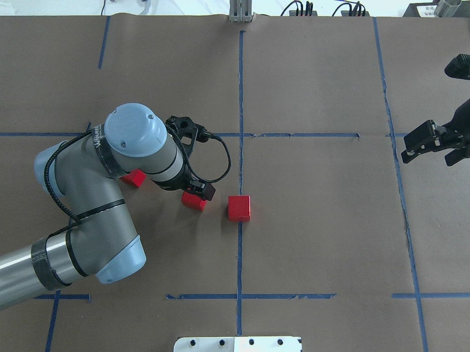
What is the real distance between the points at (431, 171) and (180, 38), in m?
0.785
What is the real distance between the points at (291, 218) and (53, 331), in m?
0.575
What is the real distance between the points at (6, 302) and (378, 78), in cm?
97.0
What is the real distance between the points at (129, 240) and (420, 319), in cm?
63.3
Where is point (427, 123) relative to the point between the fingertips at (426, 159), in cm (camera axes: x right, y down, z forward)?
-4.8, -5.1, -9.7
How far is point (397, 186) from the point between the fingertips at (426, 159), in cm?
23.6
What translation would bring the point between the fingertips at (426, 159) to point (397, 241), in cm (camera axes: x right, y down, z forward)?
2.3, 18.3, 17.4
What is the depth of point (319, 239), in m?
0.800
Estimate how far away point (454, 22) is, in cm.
103.5
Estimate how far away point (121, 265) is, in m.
0.497
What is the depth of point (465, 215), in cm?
82.5
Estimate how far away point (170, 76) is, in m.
0.965
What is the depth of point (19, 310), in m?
0.738
